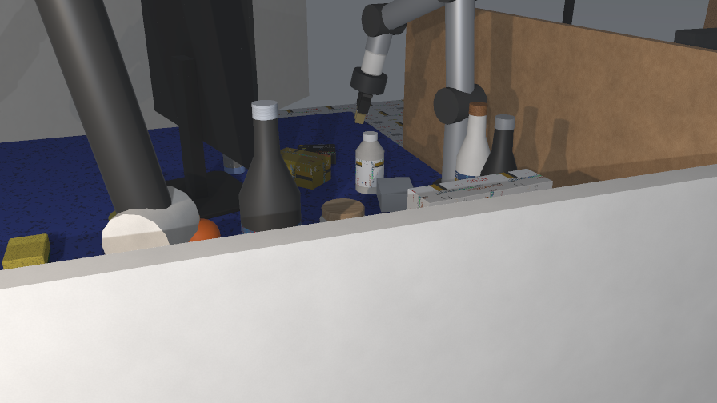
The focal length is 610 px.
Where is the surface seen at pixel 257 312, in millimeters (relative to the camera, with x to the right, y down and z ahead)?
(-55, 60, 334)

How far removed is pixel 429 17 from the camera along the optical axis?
1.72 meters

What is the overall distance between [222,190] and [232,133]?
0.23m

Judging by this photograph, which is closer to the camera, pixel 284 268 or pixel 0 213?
pixel 284 268

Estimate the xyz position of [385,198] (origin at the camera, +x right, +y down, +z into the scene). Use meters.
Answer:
(0.051, -0.005, 1.165)

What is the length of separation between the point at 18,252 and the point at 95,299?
76.6 cm

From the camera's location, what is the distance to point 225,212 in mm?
1158

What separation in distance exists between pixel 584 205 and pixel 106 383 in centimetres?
29.7

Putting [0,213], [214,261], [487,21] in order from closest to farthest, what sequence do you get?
1. [214,261]
2. [0,213]
3. [487,21]

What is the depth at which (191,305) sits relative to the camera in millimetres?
319

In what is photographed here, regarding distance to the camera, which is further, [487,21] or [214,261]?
[487,21]

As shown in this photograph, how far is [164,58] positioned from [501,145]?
723 millimetres

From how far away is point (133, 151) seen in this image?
643 mm

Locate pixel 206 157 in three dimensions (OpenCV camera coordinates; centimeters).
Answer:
(-36.5, -10.7, 147.8)

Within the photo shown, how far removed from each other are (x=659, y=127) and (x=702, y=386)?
23.86 inches

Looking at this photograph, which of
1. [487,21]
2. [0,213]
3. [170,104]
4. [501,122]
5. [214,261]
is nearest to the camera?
[214,261]

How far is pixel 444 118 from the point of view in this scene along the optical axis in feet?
3.76

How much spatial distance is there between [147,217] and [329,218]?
300 millimetres

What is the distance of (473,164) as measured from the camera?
3.355 feet

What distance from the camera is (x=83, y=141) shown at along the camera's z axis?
1.59 metres

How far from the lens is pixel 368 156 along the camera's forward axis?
1.23 meters

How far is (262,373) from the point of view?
1.148 ft

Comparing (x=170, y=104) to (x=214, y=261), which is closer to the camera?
(x=214, y=261)
